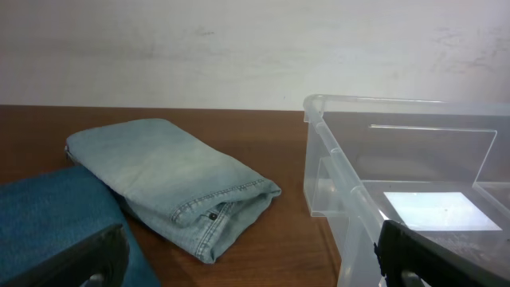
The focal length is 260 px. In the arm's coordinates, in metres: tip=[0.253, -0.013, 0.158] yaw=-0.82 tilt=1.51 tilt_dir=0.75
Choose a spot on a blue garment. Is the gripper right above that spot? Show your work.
Blue garment: pixel (59, 206)
Spot straight below the gripper: below the picture
Gap right in the picture ≈ -0.191 m
Gap up in the picture ≈ 0.126 m
Picture right, in the arm's axes = (cos(yaw), sin(yaw)) = (cos(-0.82), sin(-0.82)) = (0.682, -0.731)
Picture up, in the arm's axes = (-sin(yaw), cos(yaw)) = (0.731, 0.682)
Move = gap right · picture right + gap up · picture up = -0.191 · (0.682, -0.731) + 0.126 · (0.731, 0.682) = (-0.038, 0.226) m
Target = tip + move = (0.253, -0.013) + (-0.038, 0.226) = (0.215, 0.213) m
Length of the move = √((-0.038)² + 0.226²) = 0.229 m
Lined up (within 0.02 m)? 0.229 ≥ 0.02, so no
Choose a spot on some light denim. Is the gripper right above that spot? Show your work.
Light denim: pixel (194, 194)
Spot straight below the gripper: below the picture
Gap right in the picture ≈ -0.061 m
Gap up in the picture ≈ 0.157 m
Picture right, in the arm's axes = (cos(yaw), sin(yaw)) = (cos(-0.82), sin(-0.82)) = (0.682, -0.731)
Picture up, in the arm's axes = (-sin(yaw), cos(yaw)) = (0.731, 0.682)
Move = gap right · picture right + gap up · picture up = -0.061 · (0.682, -0.731) + 0.157 · (0.731, 0.682) = (0.073, 0.152) m
Target = tip + move = (0.253, -0.013) + (0.073, 0.152) = (0.326, 0.139) m
Length of the move = √(0.073² + 0.152²) = 0.169 m
Lined up (within 0.02 m)? 0.169 ≥ 0.02, so no
